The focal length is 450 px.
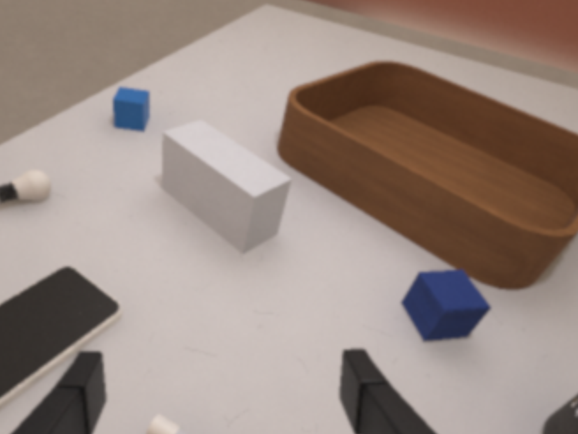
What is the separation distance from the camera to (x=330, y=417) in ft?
0.968

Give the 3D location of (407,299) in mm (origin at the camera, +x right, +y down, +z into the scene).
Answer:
(98, 70, 384)

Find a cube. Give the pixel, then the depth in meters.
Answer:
(131, 108), 0.509 meters

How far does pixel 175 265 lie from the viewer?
37.1cm

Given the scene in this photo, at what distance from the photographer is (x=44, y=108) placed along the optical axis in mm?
2041

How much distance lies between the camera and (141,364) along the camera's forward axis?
0.959 feet

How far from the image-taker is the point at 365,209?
0.487 meters

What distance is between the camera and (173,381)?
0.288 metres

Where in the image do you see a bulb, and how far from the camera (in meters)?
(23, 187), 0.377 meters

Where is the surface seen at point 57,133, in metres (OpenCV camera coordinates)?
(-0.264, -0.095, 0.490)

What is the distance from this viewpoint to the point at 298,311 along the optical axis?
36.2 centimetres

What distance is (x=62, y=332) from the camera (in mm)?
288
